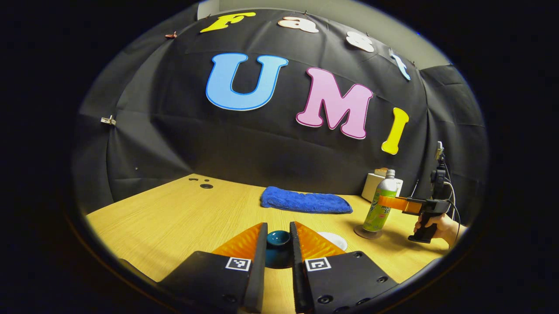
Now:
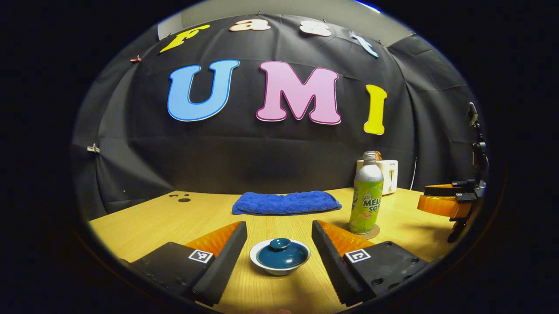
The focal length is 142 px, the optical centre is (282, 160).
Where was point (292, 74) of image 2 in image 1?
[334, 85]
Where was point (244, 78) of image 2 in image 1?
[289, 78]
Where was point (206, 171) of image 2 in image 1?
[234, 160]
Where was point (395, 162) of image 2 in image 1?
[400, 181]
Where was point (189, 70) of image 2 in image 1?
[235, 58]
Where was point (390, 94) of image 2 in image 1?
[411, 119]
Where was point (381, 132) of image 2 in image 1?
[395, 153]
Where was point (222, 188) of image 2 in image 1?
[245, 178]
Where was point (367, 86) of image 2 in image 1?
[395, 109]
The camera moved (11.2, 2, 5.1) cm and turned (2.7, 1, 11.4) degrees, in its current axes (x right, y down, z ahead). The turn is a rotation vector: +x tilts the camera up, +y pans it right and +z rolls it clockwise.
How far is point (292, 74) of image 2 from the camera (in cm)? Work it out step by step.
In image 1: (334, 85)
Lens distortion: too large to triangulate
Depth ~ 52.4 cm
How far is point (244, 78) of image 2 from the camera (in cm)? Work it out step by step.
In image 1: (289, 78)
Lens distortion: too large to triangulate
Depth ~ 49.7 cm
